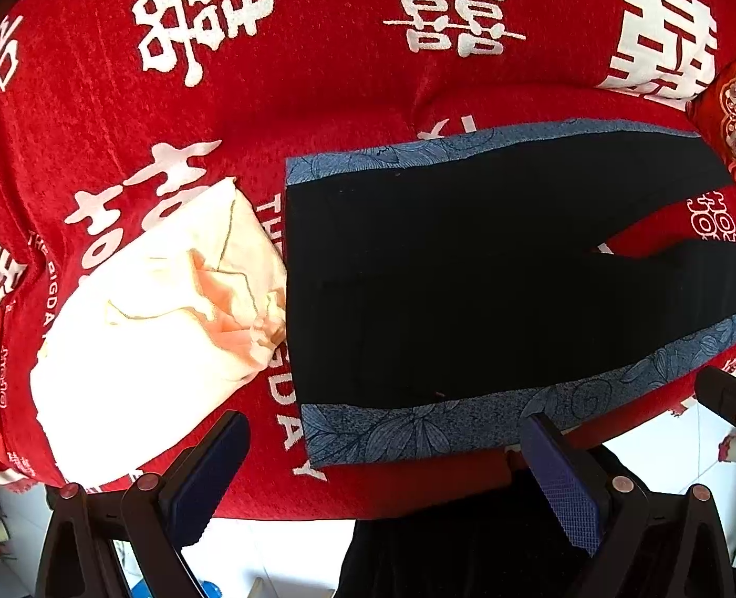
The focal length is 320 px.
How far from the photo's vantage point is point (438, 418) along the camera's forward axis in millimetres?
286

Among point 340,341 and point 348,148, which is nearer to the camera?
point 340,341

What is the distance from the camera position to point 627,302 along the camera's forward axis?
0.871ft

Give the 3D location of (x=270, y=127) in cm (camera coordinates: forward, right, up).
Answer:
(41.7, -14.5, 25.3)

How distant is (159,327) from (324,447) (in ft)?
0.775

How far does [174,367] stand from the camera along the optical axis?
31.2 centimetres

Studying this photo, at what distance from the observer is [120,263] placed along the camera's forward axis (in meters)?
0.380

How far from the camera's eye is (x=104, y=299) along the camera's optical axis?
0.367 m

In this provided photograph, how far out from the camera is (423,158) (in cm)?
38.1

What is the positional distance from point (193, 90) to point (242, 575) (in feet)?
4.224

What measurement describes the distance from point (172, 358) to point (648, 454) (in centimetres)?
127.8

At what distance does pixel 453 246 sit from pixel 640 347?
239 mm

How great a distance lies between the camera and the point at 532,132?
0.363 m

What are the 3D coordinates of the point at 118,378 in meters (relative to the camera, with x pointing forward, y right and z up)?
(0.332, -0.336, -0.099)

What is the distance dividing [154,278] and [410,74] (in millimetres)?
440

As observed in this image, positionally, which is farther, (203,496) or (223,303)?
(223,303)

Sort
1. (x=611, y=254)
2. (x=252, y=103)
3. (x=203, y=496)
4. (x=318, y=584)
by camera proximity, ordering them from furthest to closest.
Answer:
(x=318, y=584) → (x=252, y=103) → (x=611, y=254) → (x=203, y=496)

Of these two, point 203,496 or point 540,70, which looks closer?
point 203,496

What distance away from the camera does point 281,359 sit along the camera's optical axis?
12.70 inches

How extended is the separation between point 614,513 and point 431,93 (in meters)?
0.503

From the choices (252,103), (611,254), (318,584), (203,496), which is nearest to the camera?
(203,496)

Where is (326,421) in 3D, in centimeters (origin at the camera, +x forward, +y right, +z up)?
(28.6, -3.9, -11.3)

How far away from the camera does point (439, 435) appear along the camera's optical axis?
11.16 inches
